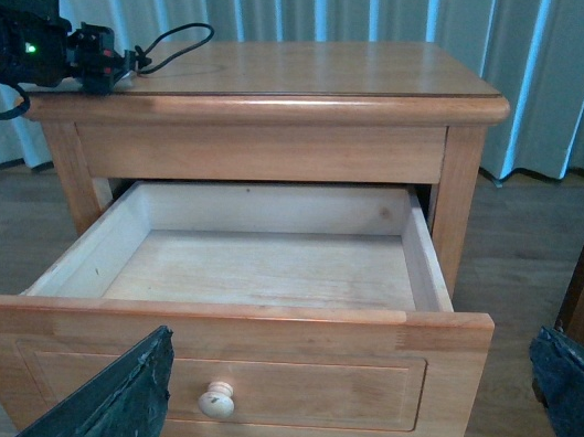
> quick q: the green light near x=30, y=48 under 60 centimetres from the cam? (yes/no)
Yes.
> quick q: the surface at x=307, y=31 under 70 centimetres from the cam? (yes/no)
No.
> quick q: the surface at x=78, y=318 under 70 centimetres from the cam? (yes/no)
Yes.
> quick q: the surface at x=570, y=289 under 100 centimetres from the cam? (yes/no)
Yes.
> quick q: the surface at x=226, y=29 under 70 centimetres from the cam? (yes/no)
No.
